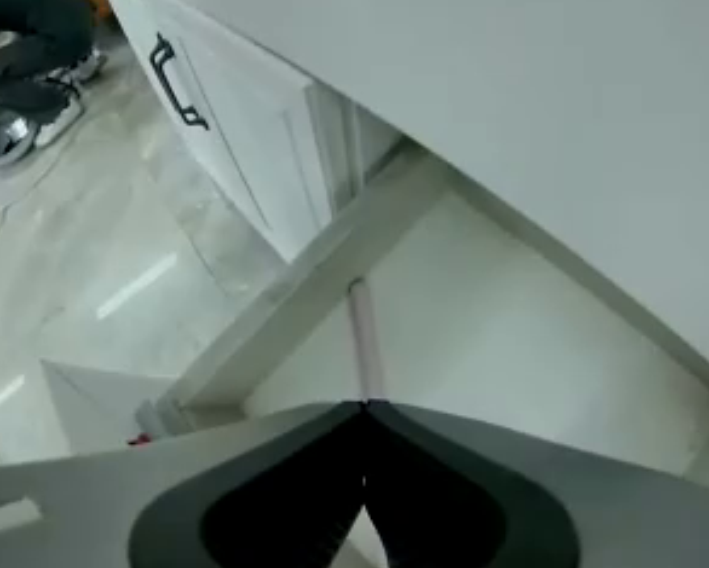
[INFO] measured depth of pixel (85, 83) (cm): 138.3
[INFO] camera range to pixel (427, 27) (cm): 8.5
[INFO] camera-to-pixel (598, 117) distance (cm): 6.7
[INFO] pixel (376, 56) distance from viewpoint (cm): 10.8
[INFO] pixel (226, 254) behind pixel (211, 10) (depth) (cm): 67.1
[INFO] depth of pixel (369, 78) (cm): 11.9
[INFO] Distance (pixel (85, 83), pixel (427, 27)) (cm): 205.0
